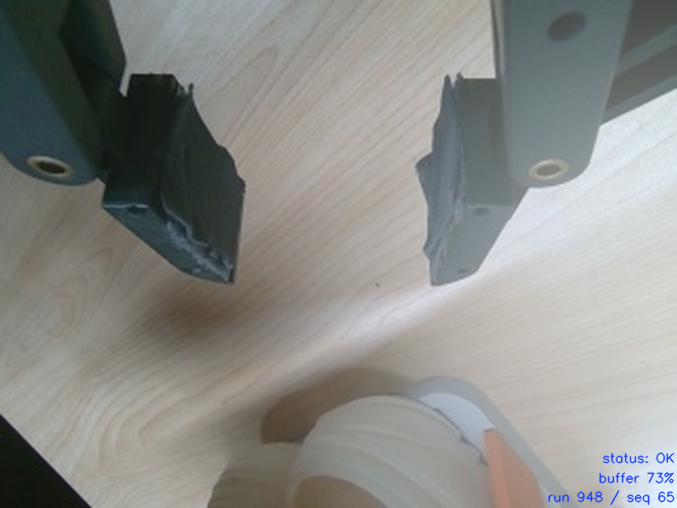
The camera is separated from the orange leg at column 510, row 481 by 0.21 m.
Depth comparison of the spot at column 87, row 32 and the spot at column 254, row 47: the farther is the spot at column 254, row 47.
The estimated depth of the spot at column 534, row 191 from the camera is 0.17 m.
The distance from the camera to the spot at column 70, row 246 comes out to 0.33 m.
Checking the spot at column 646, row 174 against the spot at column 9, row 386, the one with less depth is the spot at column 646, row 174.
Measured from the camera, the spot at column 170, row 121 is 0.08 m away.
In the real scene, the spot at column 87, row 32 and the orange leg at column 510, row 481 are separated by 0.23 m, point to point.
